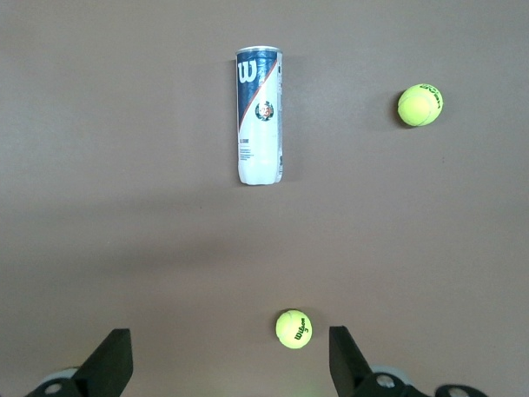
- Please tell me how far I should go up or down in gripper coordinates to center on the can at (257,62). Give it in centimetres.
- up 24.0 cm
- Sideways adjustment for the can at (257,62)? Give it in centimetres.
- right 2.1 cm
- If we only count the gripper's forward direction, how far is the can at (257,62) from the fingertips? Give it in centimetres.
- about 37.0 cm
